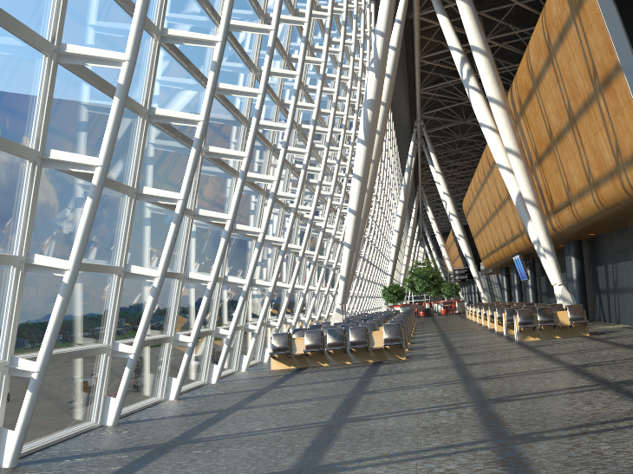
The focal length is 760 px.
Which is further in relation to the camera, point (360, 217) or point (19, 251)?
point (360, 217)

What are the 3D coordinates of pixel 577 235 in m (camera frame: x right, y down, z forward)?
(8.68, -0.05, 25.34)

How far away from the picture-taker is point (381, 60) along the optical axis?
24.7 meters

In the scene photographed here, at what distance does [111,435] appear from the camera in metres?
9.65

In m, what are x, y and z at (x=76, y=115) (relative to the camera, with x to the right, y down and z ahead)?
(-2.77, -1.39, 9.04)

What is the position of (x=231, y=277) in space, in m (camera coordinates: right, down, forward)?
(-1.80, 0.87, 16.13)

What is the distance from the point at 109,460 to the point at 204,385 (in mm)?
7954

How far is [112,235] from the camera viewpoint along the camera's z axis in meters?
10.5

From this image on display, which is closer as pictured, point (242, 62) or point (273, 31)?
point (273, 31)

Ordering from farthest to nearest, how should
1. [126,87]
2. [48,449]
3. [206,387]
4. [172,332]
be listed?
[206,387] > [172,332] > [48,449] > [126,87]

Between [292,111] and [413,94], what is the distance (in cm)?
3494

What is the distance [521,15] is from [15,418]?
43.5 meters

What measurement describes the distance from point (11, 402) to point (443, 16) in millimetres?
24737

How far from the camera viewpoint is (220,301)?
650 inches

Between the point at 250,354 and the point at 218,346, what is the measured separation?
6.37 feet

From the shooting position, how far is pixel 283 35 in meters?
18.8

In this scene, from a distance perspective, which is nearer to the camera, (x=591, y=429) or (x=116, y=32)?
(x=591, y=429)

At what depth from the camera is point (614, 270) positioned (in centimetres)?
2471

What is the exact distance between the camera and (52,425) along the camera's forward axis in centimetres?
942

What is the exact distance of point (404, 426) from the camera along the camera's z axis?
8293 mm

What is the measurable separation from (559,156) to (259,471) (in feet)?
54.4

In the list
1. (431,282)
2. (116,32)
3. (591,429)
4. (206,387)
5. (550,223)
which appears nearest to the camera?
(591,429)

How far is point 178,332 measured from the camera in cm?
1388
